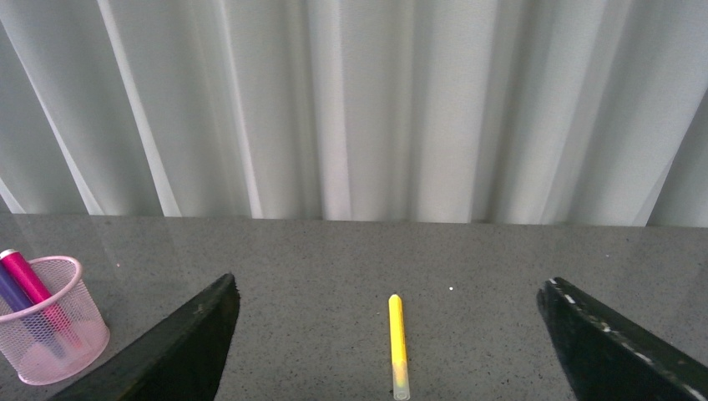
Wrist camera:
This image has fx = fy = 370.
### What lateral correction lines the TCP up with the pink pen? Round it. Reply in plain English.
14 inches left or so.

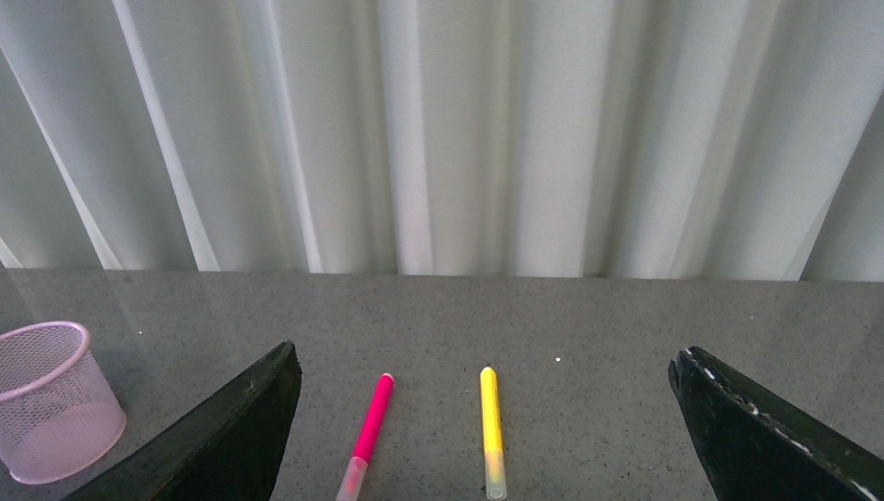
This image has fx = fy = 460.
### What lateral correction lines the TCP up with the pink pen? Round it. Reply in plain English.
3 inches left or so.

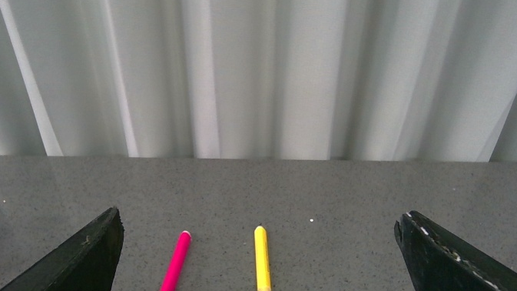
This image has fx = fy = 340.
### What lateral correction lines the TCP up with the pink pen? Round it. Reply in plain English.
3 inches left or so.

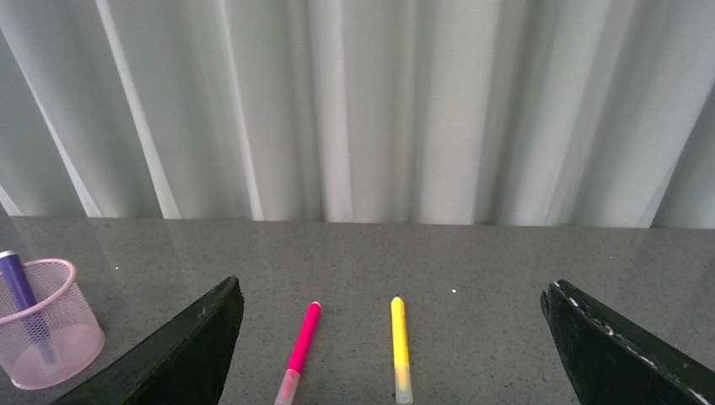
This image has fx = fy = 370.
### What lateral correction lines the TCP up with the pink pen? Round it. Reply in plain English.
3 inches left or so.

